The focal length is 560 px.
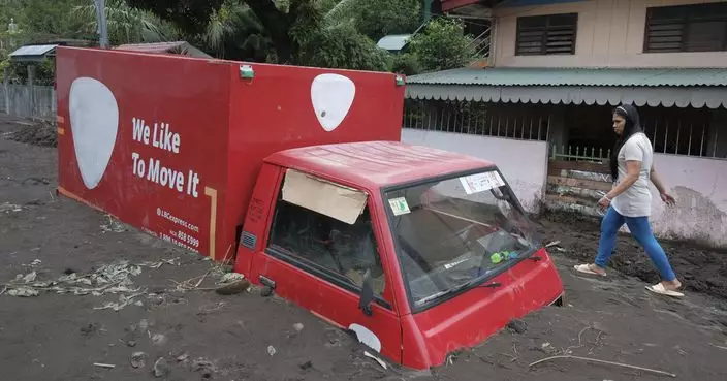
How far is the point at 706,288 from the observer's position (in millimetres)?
5590

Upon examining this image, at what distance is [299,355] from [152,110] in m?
2.58

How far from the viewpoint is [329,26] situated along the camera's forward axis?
54.9ft

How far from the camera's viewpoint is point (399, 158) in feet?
12.1

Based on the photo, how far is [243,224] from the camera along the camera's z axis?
3777 millimetres

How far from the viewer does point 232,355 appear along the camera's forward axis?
2746 mm

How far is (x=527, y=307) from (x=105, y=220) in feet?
11.9

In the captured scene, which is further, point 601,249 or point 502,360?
point 601,249

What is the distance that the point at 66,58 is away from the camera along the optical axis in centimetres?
546

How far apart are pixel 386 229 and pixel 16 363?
6.18 feet

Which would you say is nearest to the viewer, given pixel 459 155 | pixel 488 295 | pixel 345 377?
pixel 345 377

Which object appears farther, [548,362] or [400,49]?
[400,49]

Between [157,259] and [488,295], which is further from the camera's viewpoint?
[157,259]

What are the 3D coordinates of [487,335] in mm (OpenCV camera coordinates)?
(681, 791, 3051)

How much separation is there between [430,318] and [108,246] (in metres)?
2.71

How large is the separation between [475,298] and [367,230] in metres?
0.70

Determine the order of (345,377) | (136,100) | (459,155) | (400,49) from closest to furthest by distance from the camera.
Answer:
(345,377) < (459,155) < (136,100) < (400,49)

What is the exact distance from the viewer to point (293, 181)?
345 centimetres

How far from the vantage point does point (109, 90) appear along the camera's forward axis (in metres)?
4.89

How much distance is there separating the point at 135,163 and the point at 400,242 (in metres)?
2.71

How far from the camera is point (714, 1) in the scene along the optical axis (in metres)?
9.82

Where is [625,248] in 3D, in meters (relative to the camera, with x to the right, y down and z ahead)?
(3.28, 0.73, 6.99)

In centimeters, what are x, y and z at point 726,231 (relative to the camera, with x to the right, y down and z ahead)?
(477, 54, 733)
